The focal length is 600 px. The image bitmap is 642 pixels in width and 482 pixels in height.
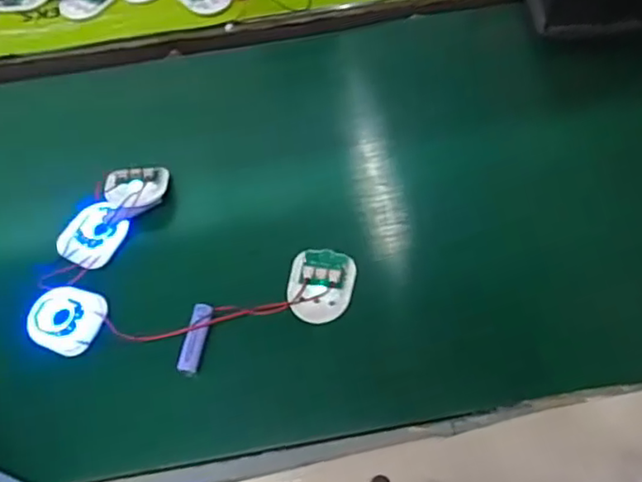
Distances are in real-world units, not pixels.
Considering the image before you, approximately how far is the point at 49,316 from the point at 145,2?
344 millimetres

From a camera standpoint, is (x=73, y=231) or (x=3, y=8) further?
(x=3, y=8)

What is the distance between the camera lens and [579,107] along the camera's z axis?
0.696 m

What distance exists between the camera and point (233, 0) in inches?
24.27

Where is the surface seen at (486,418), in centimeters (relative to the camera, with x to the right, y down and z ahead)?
(11.3, 12.1, 41.1)

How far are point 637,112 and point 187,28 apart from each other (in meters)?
0.523

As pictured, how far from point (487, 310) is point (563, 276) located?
4.49 inches

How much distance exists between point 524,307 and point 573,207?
0.153m

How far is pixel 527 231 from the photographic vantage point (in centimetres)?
81.2

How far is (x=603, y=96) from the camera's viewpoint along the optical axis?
68.2 cm

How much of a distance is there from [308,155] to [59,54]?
328 millimetres

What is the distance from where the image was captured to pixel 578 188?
0.759 meters

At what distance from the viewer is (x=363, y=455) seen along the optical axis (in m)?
0.408

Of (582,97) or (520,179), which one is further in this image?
(520,179)

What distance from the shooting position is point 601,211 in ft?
2.533

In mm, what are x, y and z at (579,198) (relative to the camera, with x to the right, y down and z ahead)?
(340, -56, 766)

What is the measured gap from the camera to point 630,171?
29.03 inches

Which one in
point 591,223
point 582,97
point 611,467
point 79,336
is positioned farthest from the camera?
point 591,223

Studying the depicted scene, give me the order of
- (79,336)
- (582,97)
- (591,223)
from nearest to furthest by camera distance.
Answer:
1. (79,336)
2. (582,97)
3. (591,223)

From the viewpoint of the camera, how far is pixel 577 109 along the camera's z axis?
2.292 ft

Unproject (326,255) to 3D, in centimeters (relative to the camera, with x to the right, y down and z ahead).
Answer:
(0.5, 1.1, 48.0)

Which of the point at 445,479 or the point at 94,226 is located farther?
the point at 94,226

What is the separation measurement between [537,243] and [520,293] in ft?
0.244
